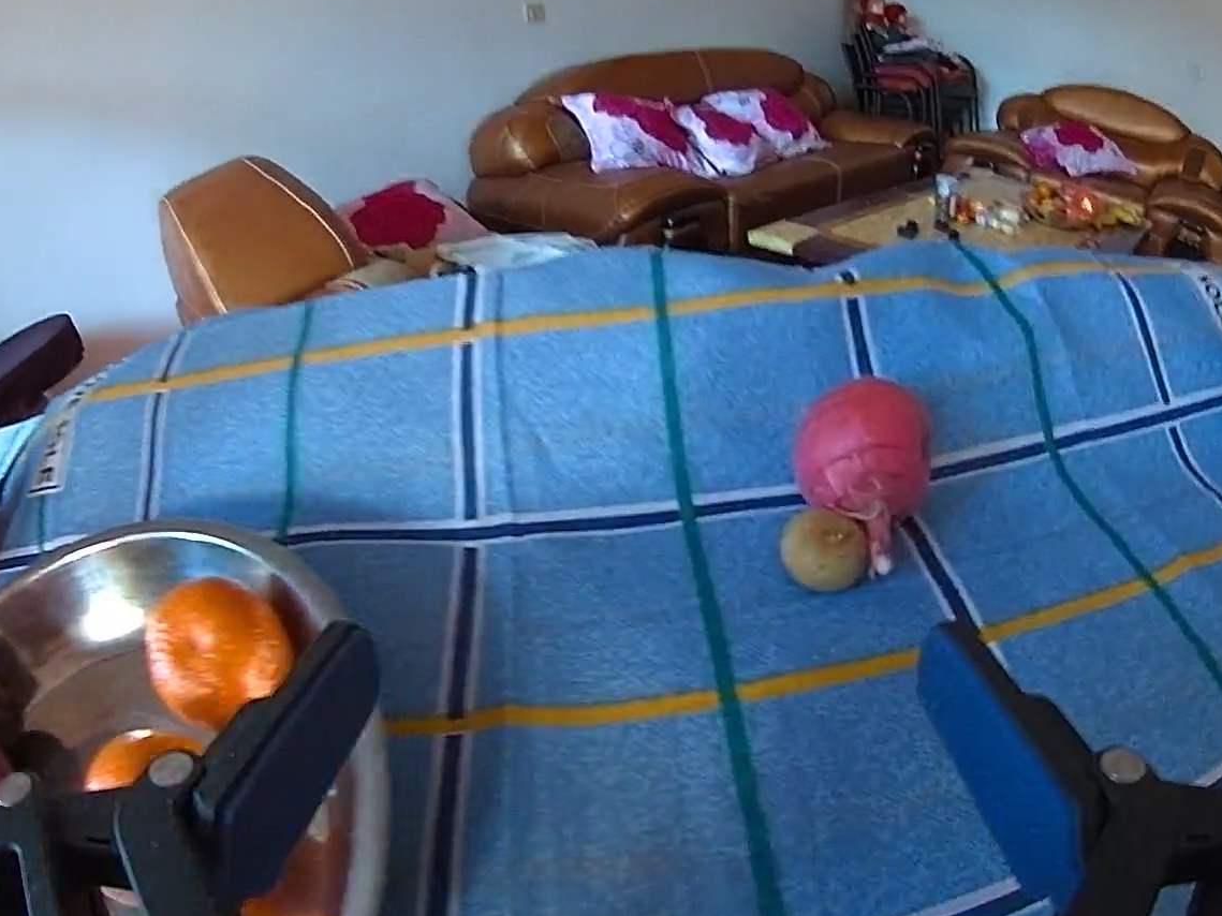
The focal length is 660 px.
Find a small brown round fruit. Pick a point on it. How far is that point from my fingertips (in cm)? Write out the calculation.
Where the fingertips would meet: at (645, 613), depth ≈ 13.1 cm
Small brown round fruit: at (823, 548), depth ≈ 19.3 cm
Forward = object depth - fingertip depth = 19.3 - 13.1 = 6.2 cm
Right of the fingertips ≈ 5.4 cm
Down from the fingertips ≈ -0.2 cm
Total distance = √(forward² + right² + down²) = √(6.2² + 5.4² + (-0.2)²) = 8.2 cm
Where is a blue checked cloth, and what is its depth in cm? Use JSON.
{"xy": [459, 451], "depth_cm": 24.2}
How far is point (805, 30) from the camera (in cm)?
331.3
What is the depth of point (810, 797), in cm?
14.4
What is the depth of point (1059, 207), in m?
1.501
